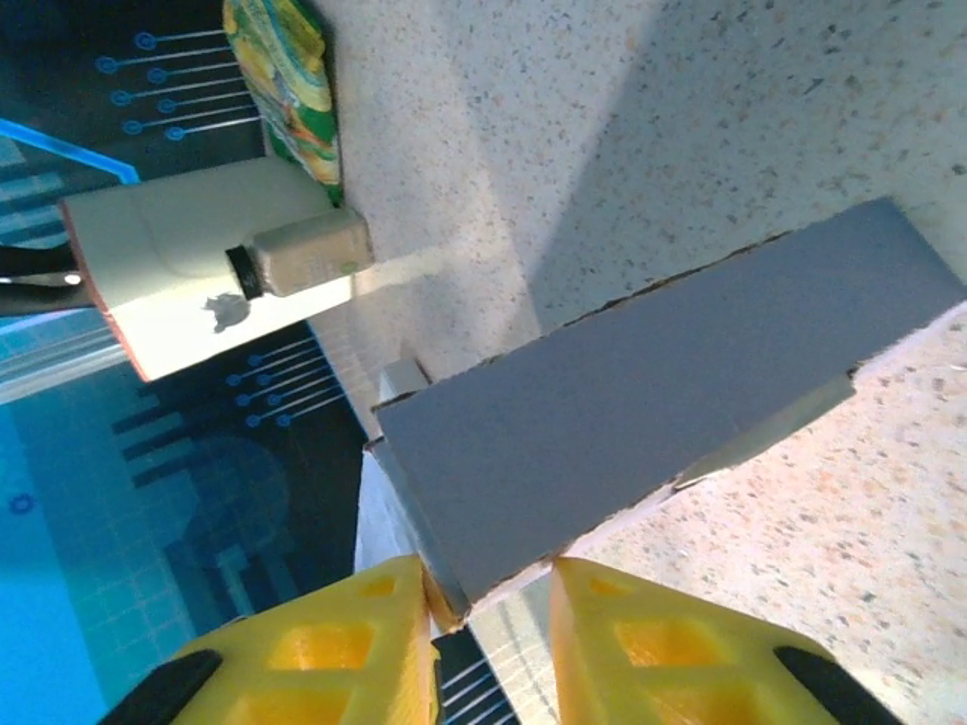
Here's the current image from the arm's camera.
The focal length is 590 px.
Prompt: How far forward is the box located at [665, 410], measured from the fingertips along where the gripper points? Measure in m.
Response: ~0.015 m

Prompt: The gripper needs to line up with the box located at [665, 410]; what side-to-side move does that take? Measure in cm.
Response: right 2.8 cm

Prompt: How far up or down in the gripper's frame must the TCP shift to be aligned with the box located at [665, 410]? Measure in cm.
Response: up 2.4 cm

